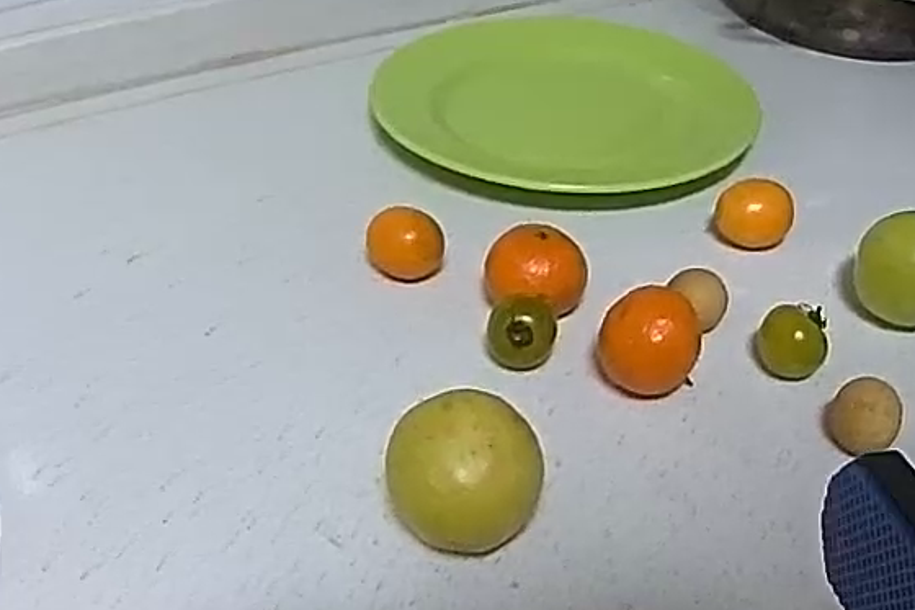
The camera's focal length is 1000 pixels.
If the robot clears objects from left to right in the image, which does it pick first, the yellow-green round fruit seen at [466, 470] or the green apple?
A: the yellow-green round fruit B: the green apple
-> A
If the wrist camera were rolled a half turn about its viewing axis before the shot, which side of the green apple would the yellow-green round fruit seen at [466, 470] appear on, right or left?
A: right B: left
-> A
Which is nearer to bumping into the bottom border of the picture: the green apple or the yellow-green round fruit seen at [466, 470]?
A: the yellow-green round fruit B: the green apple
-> A
